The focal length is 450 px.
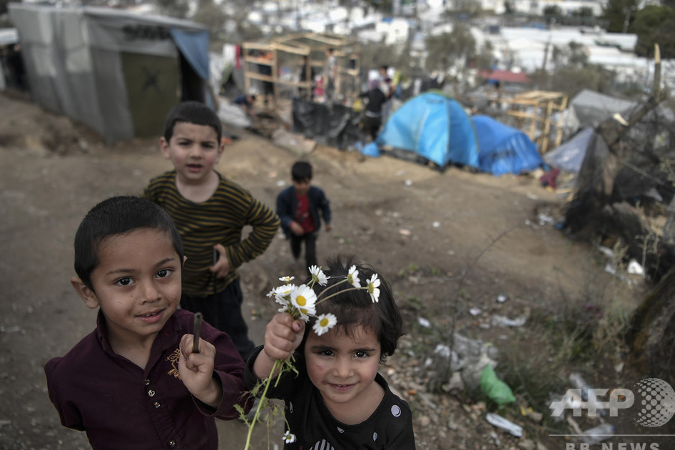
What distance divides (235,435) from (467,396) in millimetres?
1511

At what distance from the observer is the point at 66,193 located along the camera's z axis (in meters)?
6.11

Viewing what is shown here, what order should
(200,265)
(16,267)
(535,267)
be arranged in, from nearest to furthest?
(200,265)
(16,267)
(535,267)

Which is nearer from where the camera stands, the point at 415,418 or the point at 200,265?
the point at 200,265

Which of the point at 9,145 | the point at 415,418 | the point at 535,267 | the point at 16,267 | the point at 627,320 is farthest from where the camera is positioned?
the point at 9,145

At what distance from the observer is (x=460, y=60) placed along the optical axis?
2082 centimetres

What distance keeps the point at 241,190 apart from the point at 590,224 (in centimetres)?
559

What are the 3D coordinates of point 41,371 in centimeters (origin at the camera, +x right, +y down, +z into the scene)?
(-198, 98, 294)

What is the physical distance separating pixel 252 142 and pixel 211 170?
7360 millimetres

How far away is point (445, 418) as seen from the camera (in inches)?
111

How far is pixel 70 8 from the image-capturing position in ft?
26.3

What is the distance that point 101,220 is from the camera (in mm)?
1119

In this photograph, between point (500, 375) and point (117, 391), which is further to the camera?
point (500, 375)

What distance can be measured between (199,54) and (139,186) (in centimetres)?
383

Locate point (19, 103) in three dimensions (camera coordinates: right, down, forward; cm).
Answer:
(-692, -264, 961)

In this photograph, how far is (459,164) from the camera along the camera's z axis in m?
9.68

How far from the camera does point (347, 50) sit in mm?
16218

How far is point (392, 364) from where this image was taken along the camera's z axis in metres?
3.28

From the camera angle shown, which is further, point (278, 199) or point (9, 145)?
point (9, 145)

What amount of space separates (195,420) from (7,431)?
1891 mm

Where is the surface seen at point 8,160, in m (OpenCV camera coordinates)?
(-5.09, -1.01, 6.83)

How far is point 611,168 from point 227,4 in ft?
140

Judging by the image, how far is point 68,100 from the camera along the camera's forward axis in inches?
351
